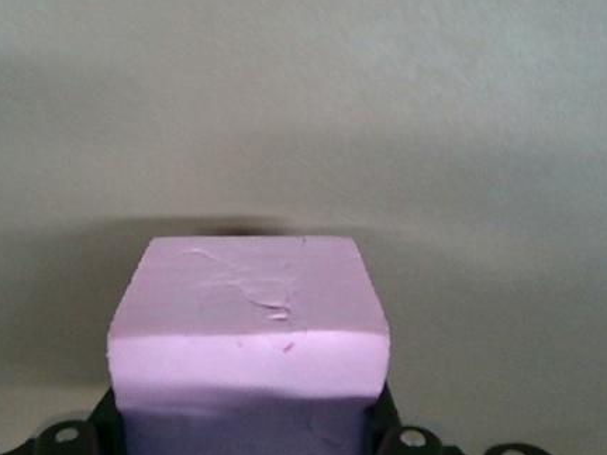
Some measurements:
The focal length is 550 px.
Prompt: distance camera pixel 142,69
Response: 187 mm.

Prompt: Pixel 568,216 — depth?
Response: 235 mm.

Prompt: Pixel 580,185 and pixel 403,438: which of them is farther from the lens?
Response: Pixel 580,185.

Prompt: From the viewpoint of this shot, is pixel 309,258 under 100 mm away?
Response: No.

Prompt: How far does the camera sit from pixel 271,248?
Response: 170 mm.

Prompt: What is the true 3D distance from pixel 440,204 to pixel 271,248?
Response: 86 mm.

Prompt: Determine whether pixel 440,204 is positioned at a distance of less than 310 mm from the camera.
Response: Yes.

